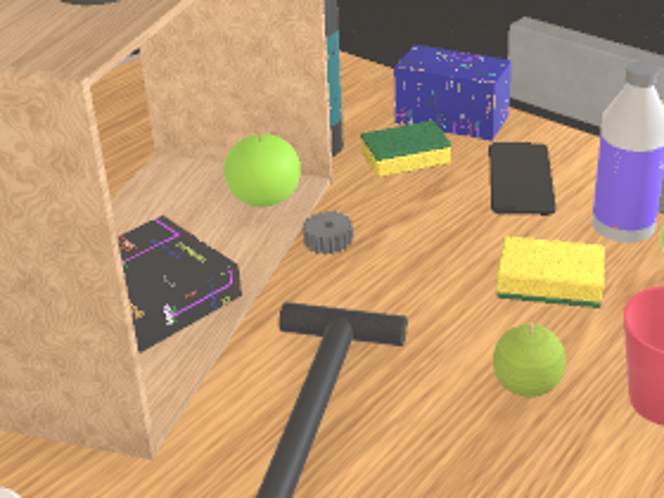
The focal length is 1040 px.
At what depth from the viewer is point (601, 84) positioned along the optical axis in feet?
9.375

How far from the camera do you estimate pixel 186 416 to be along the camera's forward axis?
34.44 inches

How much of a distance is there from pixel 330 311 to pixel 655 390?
11.39 inches

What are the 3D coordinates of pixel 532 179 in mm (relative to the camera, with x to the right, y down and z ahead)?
(219, -76, 1124)

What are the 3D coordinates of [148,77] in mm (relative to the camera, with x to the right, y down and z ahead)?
(-198, -187, 1148)

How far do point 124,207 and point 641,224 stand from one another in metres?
0.534

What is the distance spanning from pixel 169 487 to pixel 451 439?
216 millimetres

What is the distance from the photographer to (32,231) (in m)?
0.737

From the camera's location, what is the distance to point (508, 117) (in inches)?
49.46

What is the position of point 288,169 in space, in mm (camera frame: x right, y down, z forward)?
(-44, -81, 1069)

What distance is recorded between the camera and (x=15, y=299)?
2.568 feet

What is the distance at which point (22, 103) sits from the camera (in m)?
0.675

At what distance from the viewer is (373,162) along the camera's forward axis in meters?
1.155

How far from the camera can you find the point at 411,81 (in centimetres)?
121.2

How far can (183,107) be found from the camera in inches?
45.52

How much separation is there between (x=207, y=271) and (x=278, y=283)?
80 millimetres

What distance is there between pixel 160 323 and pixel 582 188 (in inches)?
18.81
